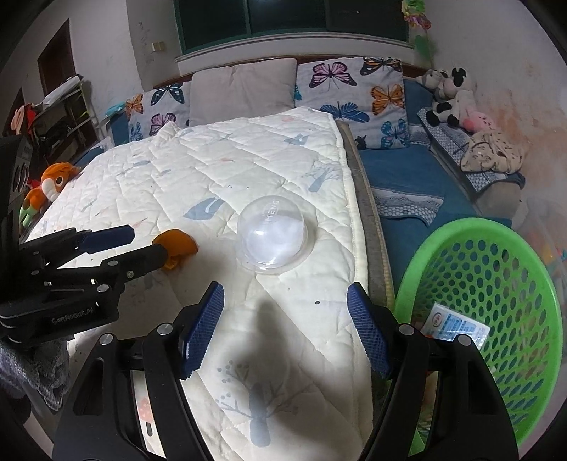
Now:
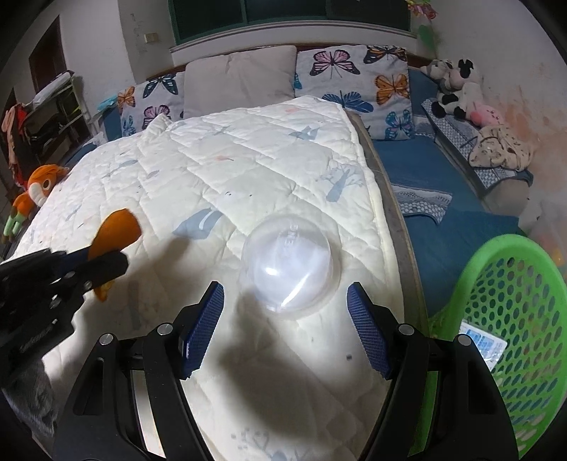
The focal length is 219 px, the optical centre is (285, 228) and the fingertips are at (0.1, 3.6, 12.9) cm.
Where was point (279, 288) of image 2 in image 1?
[265, 251]
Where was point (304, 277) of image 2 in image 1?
[284, 242]
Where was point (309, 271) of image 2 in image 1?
[288, 238]
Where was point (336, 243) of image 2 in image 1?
[313, 222]
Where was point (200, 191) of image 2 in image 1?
[206, 185]
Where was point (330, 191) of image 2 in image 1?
[312, 184]
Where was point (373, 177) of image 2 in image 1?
[350, 174]
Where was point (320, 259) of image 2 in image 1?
[297, 228]
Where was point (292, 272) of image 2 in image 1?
[275, 238]
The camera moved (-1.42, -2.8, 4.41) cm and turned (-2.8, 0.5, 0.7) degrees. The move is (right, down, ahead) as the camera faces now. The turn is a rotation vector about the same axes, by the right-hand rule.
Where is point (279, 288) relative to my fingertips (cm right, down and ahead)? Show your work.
Match in image 1: (265, 251)
Lens distortion: small
With the camera's turn undone = (265, 251) rotated by (2.8, -0.5, -0.7) degrees = (263, 240)
Shift in y = 240 − 288 = -48 px
Pixels from centre = 240 − 228 = 12 px
Depth = (focal length × move down − pixels from centre × move ahead) ÷ shift = (219 × (-2.8) − 12 × 4.41) ÷ (-48) = (-613.2 − 52.92) ÷ (-48) = -666.12 ÷ (-48) = 13.9 cm
Right of the camera = (x − centre x) × depth ÷ focal length = (279 − 285) × 13.9 ÷ 219 = -0.4 cm
Down from the camera = (y − centre y) × depth ÷ focal length = (288 − 228) × 13.9 ÷ 219 = 3.8 cm
From the fingertips = (right, down, depth) − fingertips = (-0.4, 3.8, 13.9) − (0.1, 3.6, 12.9) = (-0.5, 0.2, 1.0) cm
Would closing now pinch that exact spot? maybe
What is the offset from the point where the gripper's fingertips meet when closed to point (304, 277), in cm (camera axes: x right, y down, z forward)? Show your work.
Match in image 1: (284, 242)
Lens distortion: small
With the camera's turn undone = (284, 242) rotated by (2.8, -0.5, -0.7) degrees = (282, 231)
Shift in y = 231 − 277 = -46 px
Pixels from centre = 231 − 228 = 3 px
Depth = (focal length × move down − pixels from centre × move ahead) ÷ shift = (219 × (-2.8) − 3 × 4.41) ÷ (-46) = (-613.2 − 13.23) ÷ (-46) = -626.43 ÷ (-46) = 13.6 cm
Right of the camera = (x − centre x) × depth ÷ focal length = (304 − 285) × 13.6 ÷ 219 = 1.2 cm
Down from the camera = (y − centre y) × depth ÷ focal length = (277 − 228) × 13.6 ÷ 219 = 3.0 cm
From the fingertips = (right, down, depth) − fingertips = (1.2, 3.0, 13.6) − (0.1, 3.6, 12.9) = (1.1, -0.6, 0.7) cm
Would closing now pinch that exact spot? maybe
